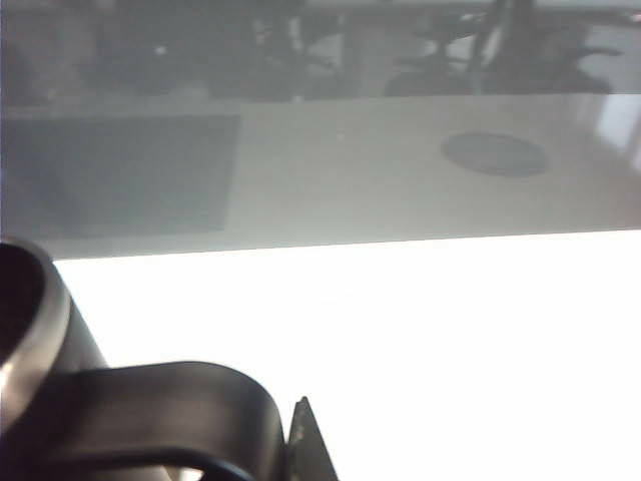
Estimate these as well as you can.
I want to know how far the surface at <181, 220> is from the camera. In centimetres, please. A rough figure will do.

41

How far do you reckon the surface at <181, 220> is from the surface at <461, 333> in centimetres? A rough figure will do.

28

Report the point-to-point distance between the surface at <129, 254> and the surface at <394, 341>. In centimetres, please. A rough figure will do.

26

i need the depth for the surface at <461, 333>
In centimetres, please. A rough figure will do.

43

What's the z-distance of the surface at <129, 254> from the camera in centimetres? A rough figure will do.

43

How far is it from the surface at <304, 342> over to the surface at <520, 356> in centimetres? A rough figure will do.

19

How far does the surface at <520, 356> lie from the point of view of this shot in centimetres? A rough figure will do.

40

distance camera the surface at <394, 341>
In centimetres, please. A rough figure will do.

42

